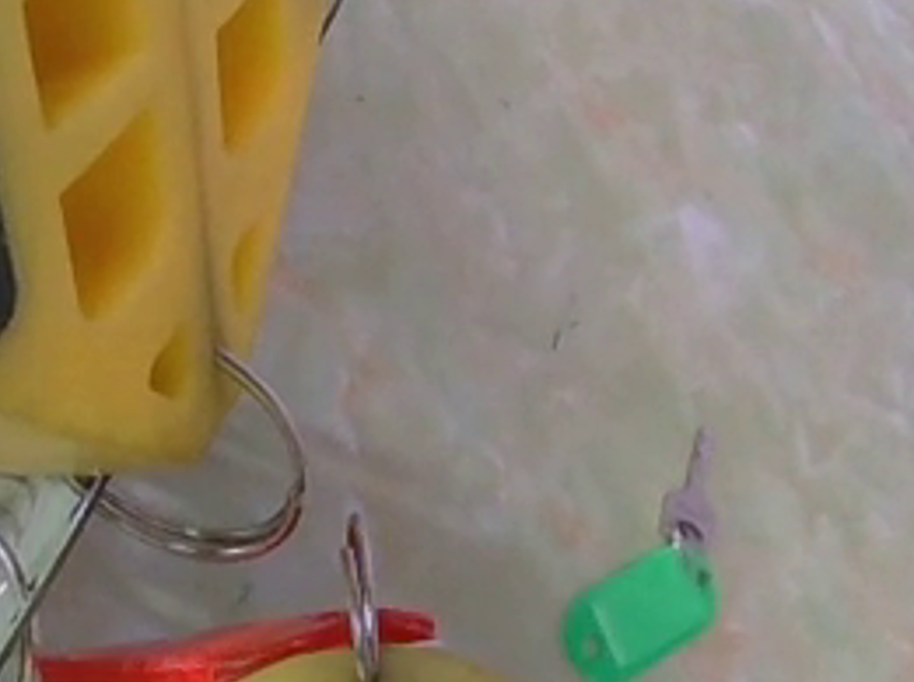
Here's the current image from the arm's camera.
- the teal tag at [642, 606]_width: 2.3 centimetres
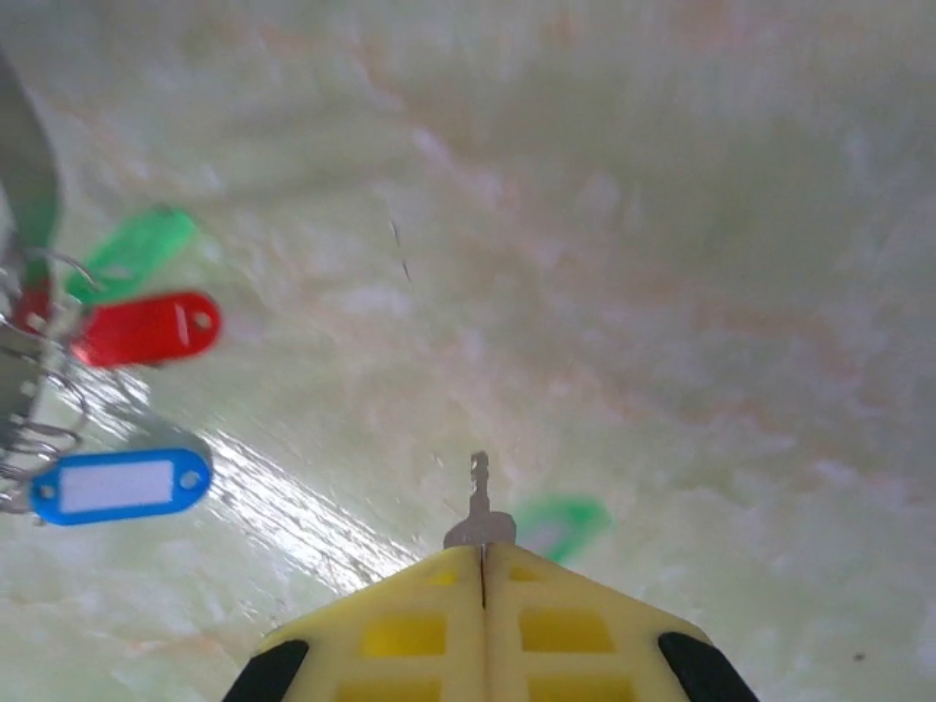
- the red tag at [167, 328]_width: 2.2 centimetres
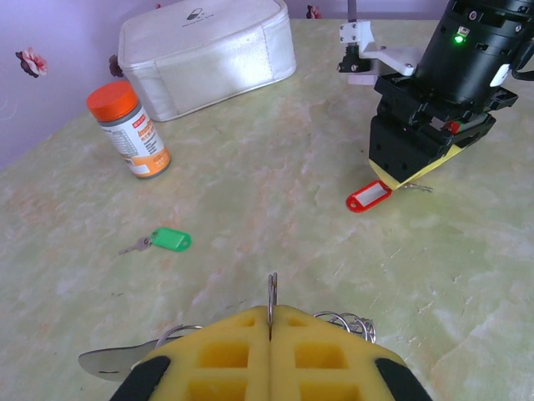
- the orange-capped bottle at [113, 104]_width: 5.0 centimetres
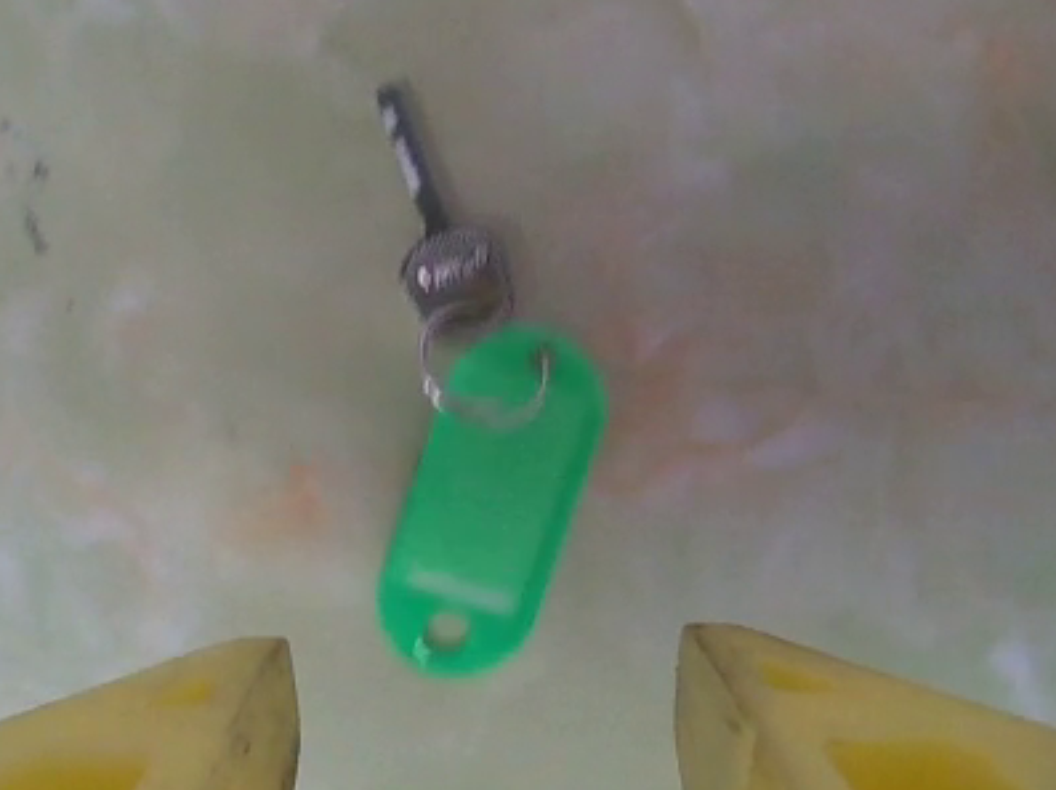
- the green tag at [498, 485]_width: 2.2 centimetres
